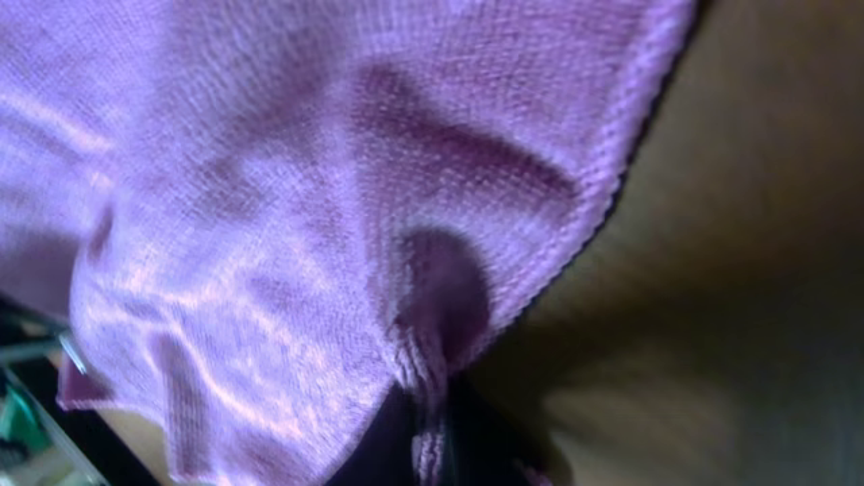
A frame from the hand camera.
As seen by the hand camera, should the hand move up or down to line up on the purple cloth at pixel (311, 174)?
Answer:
up
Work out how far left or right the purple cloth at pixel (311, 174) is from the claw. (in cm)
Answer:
left by 2.5 cm
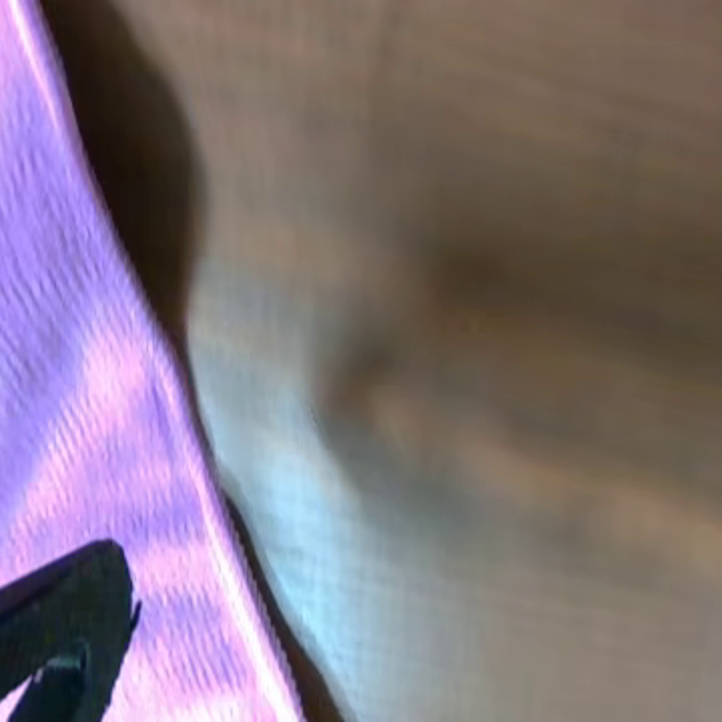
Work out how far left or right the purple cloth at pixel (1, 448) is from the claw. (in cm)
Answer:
left by 9.6 cm
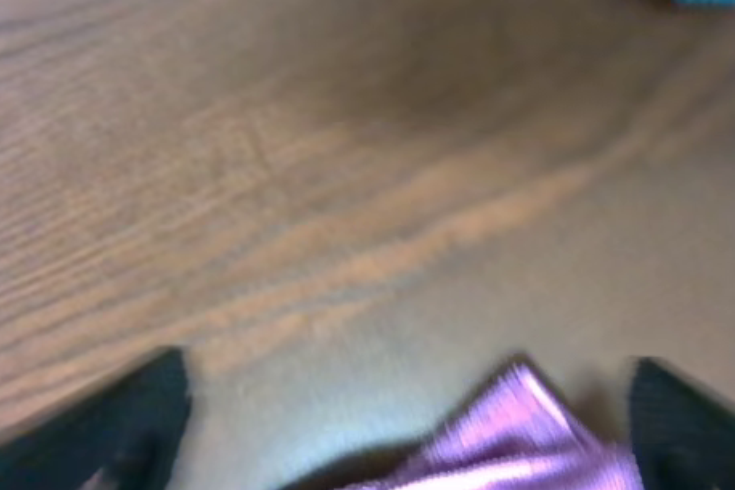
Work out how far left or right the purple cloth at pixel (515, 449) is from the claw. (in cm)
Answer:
right by 4.8 cm
